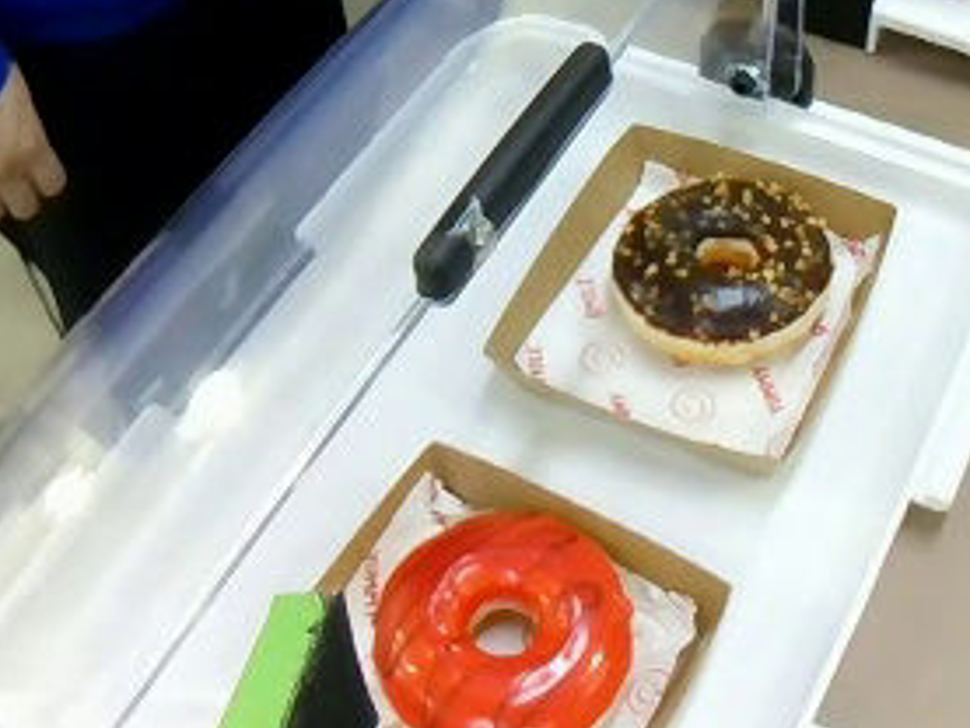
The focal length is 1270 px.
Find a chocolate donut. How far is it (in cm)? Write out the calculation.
Pixel: (726, 257)
Edges: (614, 271), (831, 271)
Span in the image = 831 - 614 = 217 px
Physical span ~ 9.1 cm
Depth = focal length * physical span / span in the image = 1270 * 9.1 / 217 = 53.3 cm
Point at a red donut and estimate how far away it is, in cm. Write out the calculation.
Pixel: (492, 708)
Edges: (376, 638), (632, 638)
Span in the image = 632 - 376 = 256 px
Physical span ~ 8.8 cm
Depth = focal length * physical span / span in the image = 1270 * 8.8 / 256 = 43.7 cm
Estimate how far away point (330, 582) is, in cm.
44.1
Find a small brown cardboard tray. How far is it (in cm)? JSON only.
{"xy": [485, 484], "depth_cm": 46.8}
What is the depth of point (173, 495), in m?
0.307
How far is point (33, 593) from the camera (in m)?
0.294
